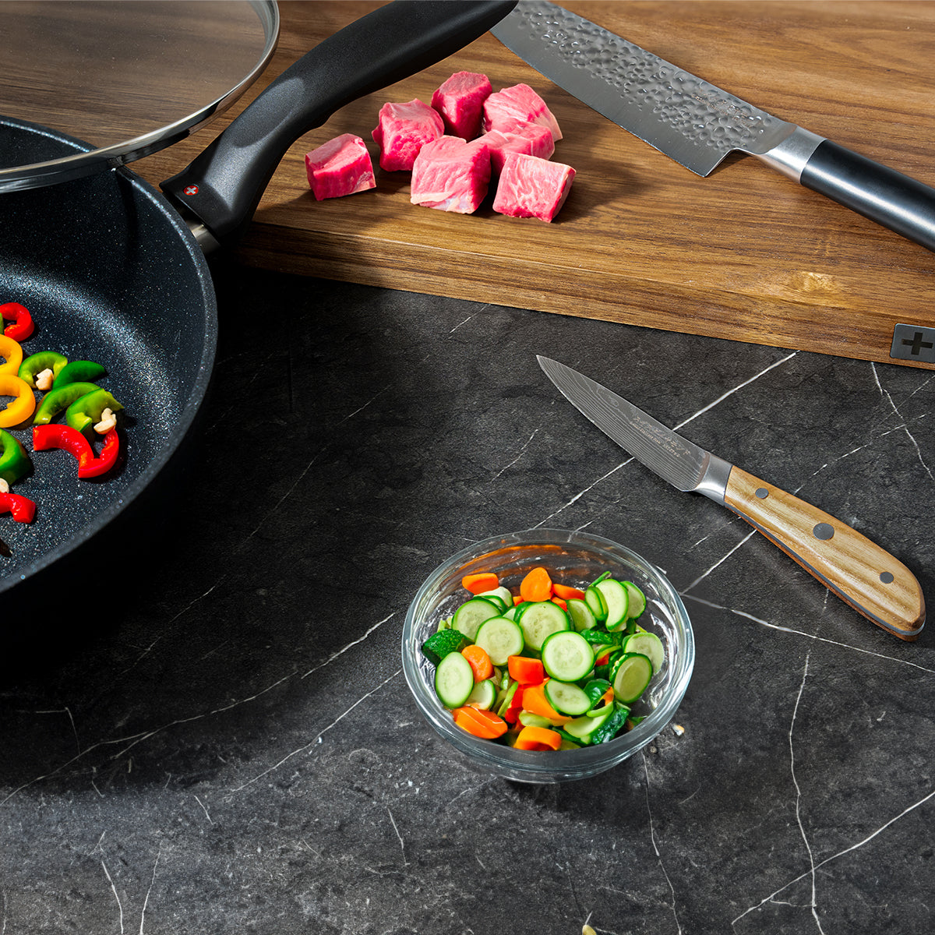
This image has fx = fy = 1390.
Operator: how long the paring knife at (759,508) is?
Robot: It measures roughly 7.8 inches.
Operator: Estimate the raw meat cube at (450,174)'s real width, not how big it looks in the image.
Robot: 1.6 inches
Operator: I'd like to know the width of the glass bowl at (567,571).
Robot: About 4.6 inches across.
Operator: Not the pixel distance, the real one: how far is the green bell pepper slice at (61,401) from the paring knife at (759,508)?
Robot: They're about 12.5 inches apart.
